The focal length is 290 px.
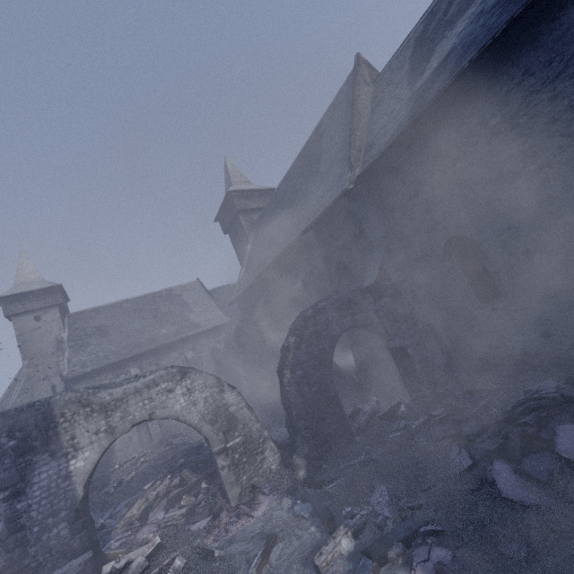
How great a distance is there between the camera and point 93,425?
6.77m

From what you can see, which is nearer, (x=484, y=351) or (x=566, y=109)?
(x=566, y=109)

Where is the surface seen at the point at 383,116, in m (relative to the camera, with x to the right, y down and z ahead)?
(3.25, -5.75, 9.66)

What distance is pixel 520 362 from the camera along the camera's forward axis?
724cm

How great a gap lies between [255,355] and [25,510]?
1412 cm

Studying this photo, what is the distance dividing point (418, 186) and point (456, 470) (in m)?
6.89

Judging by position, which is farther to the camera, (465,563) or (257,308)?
(257,308)

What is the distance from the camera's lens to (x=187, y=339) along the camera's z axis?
26.0 meters

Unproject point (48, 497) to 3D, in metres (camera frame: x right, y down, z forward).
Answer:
(-5.06, 4.47, 6.10)

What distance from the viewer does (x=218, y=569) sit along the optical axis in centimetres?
492

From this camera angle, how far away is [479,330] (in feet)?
25.8

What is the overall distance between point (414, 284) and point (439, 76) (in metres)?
5.51

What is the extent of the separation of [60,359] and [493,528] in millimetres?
27385

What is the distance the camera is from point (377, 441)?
696cm

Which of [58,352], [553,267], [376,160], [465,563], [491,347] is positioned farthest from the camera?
[58,352]

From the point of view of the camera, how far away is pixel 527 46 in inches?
224

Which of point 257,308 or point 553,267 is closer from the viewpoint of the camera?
point 553,267

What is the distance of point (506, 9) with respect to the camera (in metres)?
5.92

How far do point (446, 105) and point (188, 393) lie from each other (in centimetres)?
986

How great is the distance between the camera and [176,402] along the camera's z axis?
7.52 m

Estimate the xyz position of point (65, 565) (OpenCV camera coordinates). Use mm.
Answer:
(-4541, 5720, 5895)

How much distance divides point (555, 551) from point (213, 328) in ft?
85.8

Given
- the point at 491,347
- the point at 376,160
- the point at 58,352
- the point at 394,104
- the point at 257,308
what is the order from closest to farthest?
the point at 491,347 < the point at 376,160 < the point at 394,104 < the point at 257,308 < the point at 58,352
